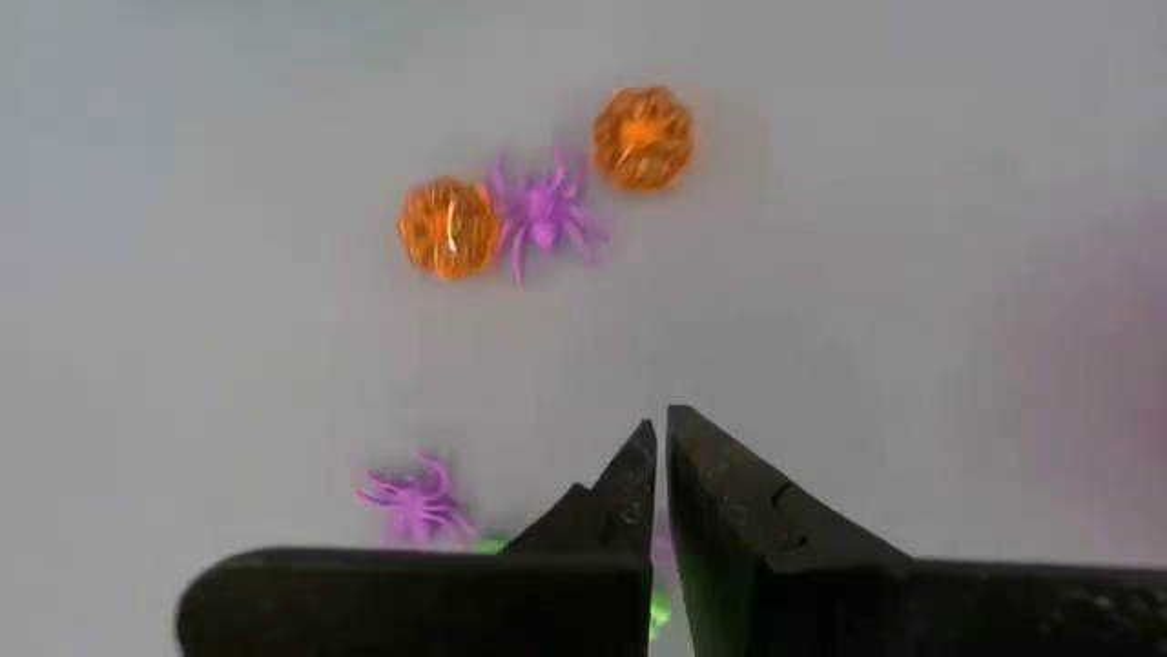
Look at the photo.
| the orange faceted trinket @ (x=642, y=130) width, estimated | 2.2cm |
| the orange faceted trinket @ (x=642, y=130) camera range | 13.4cm |
